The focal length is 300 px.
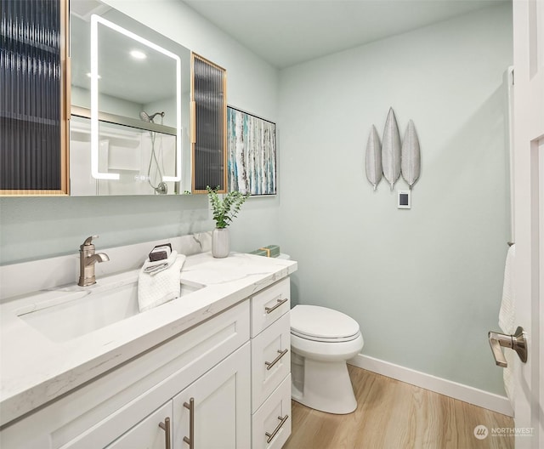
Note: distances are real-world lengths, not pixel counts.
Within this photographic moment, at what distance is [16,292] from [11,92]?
2.18 ft

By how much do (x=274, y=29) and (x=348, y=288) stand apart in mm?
1913

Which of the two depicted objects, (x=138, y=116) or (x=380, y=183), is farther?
(x=380, y=183)

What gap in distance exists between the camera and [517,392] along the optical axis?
0.65m

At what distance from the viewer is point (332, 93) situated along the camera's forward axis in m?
2.30

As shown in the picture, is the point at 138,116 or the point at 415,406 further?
the point at 415,406

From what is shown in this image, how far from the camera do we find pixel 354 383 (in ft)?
6.83

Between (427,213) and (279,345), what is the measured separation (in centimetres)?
133

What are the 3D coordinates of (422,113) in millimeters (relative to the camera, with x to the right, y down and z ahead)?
(1001, -736, 1963)

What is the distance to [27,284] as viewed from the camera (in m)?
1.06

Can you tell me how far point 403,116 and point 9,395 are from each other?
228 cm

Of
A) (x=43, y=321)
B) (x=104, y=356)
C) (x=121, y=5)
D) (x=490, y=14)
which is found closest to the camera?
(x=104, y=356)

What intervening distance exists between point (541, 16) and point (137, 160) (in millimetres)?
1392

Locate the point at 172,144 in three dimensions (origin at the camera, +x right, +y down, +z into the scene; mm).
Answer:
(-515, -410, 1524)

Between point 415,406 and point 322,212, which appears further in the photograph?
point 322,212

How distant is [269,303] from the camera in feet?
4.38

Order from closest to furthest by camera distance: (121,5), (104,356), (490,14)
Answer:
(104,356), (121,5), (490,14)

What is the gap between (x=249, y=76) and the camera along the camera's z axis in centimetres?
221

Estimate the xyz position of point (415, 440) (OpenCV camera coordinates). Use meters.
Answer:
(0.77, 1.16, 1.59)

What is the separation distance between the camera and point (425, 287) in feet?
6.61

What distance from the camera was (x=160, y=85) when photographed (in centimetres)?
146

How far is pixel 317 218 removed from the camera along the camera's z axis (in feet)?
7.97

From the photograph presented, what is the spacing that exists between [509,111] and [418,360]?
163 centimetres
